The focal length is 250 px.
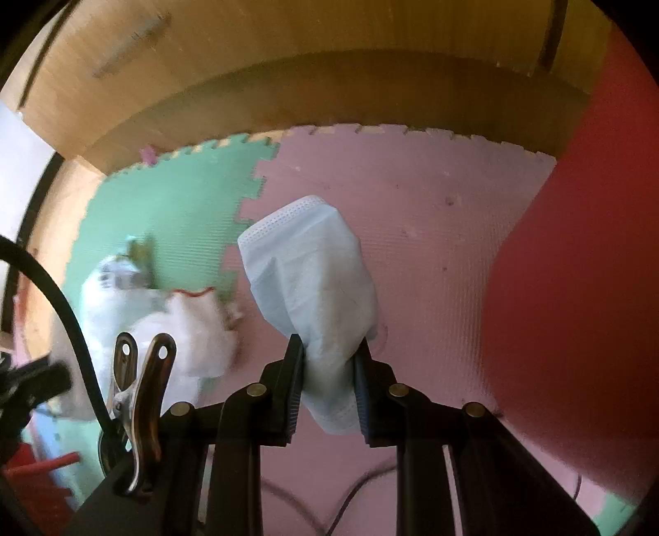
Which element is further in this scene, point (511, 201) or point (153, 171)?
point (153, 171)

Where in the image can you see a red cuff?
[194, 294]

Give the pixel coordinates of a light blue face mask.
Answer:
(313, 268)

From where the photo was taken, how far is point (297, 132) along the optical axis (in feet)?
0.950

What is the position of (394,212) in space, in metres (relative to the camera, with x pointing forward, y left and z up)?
(0.234, -0.064, 0.062)

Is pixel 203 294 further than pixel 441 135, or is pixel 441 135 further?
pixel 441 135

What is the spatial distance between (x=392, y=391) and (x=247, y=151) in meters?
0.331

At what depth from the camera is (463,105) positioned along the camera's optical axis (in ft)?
0.632

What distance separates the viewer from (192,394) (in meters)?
0.201

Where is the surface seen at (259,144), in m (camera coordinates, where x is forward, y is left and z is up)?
(0.300, 0.092, 0.176)

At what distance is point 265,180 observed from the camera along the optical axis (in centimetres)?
27.9

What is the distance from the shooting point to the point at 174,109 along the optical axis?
23.5cm

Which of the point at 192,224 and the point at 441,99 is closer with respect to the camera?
the point at 441,99

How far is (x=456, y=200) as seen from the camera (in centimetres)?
22.6

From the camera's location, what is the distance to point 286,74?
0.193 meters

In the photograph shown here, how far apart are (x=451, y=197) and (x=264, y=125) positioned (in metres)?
0.247

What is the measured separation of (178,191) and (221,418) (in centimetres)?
35.6

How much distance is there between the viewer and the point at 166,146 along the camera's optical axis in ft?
1.053

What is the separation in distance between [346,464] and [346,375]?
13.4cm

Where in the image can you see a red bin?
(577, 268)
